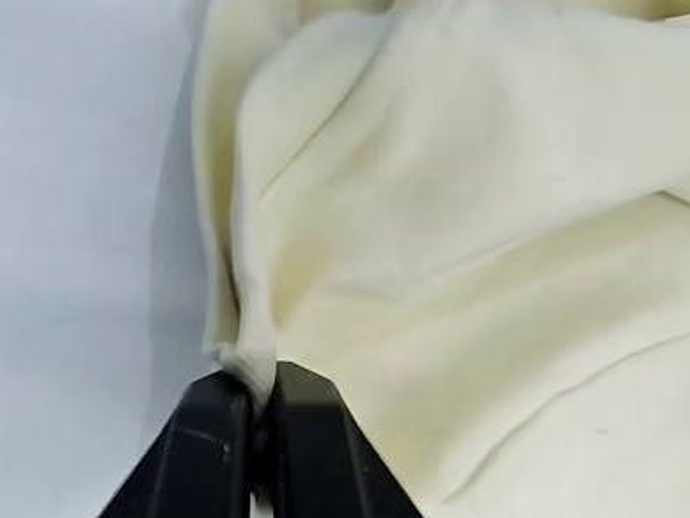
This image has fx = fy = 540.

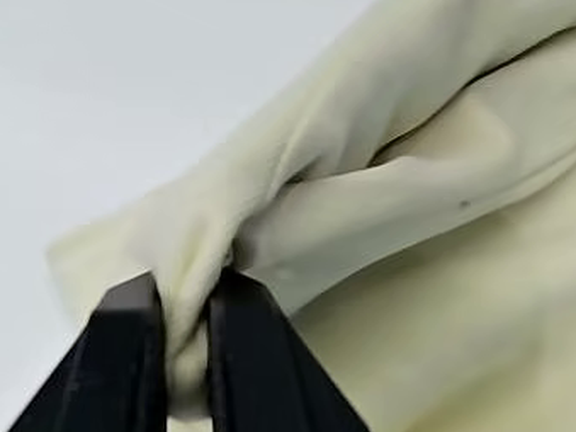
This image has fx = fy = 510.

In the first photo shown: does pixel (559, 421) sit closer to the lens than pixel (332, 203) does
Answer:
no
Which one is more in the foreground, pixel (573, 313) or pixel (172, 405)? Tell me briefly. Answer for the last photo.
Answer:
It looks like pixel (172, 405) is nearer.
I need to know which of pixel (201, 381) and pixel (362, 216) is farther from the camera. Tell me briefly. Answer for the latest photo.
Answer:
I'd go with pixel (362, 216).
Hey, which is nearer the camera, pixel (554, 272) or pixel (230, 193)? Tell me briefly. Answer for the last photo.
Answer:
Closer: pixel (230, 193)
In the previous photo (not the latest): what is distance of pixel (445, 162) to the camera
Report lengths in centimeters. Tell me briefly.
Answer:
11.4 cm from the camera.
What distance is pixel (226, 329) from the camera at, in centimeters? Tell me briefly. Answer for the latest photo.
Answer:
7.0 cm, roughly.
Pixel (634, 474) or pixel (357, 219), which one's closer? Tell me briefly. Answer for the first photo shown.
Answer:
Should be pixel (357, 219).
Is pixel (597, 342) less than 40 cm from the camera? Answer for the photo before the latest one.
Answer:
yes
